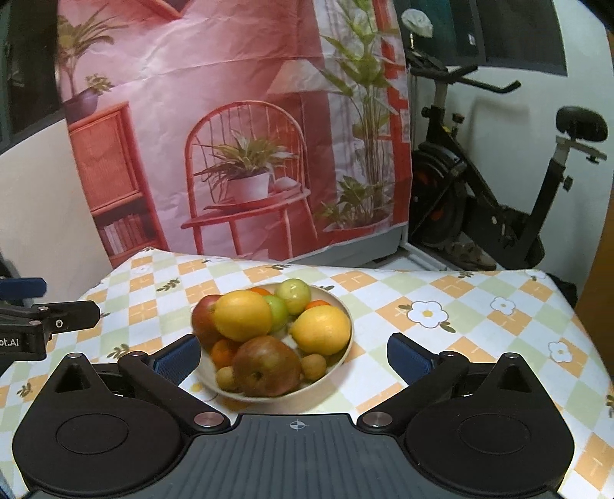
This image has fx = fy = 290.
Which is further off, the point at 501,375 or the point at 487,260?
the point at 487,260
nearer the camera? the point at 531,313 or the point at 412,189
the point at 531,313
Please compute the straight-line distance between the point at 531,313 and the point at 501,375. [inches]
about 14.3 inches
